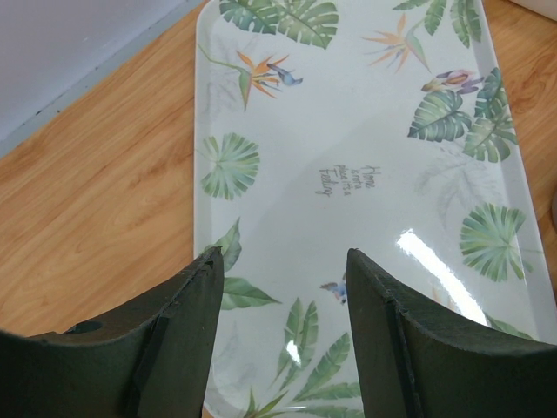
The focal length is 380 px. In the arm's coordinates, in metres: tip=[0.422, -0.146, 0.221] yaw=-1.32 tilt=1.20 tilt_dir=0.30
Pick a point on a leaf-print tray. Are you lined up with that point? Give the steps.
Leaf-print tray: pixel (346, 131)
Where the gripper would land if lowered straight down: (310, 299)
Offset right in the picture ≈ 0.039 m
Offset up in the picture ≈ 0.163 m
Picture right, in the arm's axes = (cos(yaw), sin(yaw)) = (cos(-1.32), sin(-1.32)) = (0.248, -0.969)
Picture up, in the arm's axes = (-sin(yaw), cos(yaw)) = (0.969, 0.248)
Move = offset right × picture right + offset up × picture up = 0.039 × (0.248, -0.969) + 0.163 × (0.969, 0.248) = (0.168, 0.003) m
Goal = tip + move = (0.422, -0.146) + (0.168, 0.003) = (0.590, -0.143) m
Distance to move = √(0.168² + 0.003²) = 0.168 m
Lined up (within 0.02 m)? 0.168 ≥ 0.02, so no
